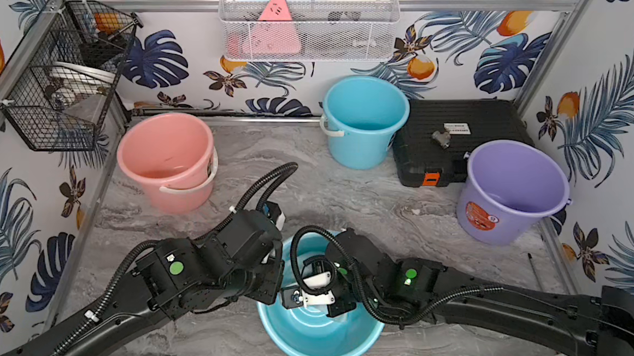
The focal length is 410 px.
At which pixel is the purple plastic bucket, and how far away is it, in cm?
(509, 186), 88.2 cm
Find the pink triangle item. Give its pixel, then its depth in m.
(275, 28), 0.939 m
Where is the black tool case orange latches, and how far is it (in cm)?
(432, 146), 108.2 cm
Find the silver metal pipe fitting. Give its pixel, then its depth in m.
(444, 138), 1.077 m
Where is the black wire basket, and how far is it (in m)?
(58, 90), 0.846 m
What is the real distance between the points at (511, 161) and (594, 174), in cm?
18.7
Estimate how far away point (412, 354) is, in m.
0.829
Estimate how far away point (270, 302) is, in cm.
60.4
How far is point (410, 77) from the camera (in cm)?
115.4
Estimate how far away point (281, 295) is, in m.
0.650
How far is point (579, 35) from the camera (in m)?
0.989
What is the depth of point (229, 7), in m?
0.948
